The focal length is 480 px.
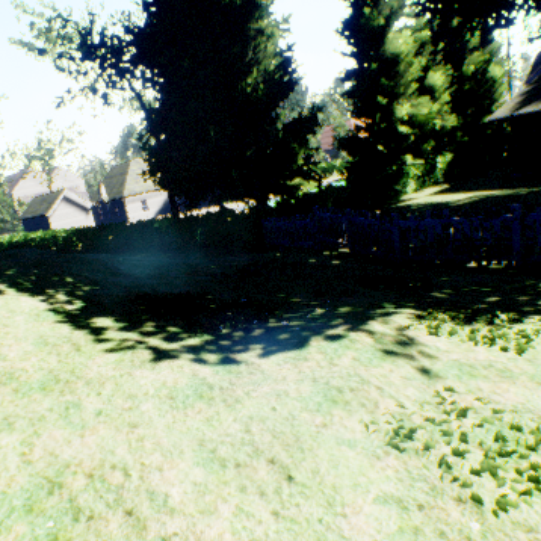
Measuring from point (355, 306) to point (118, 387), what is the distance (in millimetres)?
4174

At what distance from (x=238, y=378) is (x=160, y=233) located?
26.5m

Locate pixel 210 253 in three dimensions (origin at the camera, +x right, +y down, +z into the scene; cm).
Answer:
(-334, -86, 2576)

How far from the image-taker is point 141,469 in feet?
12.7

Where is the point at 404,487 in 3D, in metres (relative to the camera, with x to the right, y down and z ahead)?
(0.99, 1.66, 3.78)

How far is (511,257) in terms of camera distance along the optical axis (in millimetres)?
10456

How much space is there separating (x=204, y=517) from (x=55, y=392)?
2822 millimetres

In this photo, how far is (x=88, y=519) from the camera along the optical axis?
3.28m

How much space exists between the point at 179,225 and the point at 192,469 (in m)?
26.1

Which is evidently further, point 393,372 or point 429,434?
point 393,372

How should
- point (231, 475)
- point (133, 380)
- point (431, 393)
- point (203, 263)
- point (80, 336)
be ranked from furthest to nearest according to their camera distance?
1. point (203, 263)
2. point (80, 336)
3. point (133, 380)
4. point (431, 393)
5. point (231, 475)

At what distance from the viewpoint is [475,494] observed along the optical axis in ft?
11.7

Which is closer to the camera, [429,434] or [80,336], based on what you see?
[429,434]

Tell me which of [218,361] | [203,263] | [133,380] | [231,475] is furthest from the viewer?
[203,263]

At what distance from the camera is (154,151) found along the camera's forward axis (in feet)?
125

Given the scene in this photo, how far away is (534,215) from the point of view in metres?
9.99

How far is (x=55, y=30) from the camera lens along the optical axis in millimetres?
30213

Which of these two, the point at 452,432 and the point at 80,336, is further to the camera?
the point at 80,336

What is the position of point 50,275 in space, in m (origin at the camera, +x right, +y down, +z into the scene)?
(-4.80, 0.12, 9.90)

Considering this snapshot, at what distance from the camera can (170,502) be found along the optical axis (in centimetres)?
348

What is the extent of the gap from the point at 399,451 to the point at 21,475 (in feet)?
10.6

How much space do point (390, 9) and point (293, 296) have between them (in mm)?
31369

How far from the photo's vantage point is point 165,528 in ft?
10.6
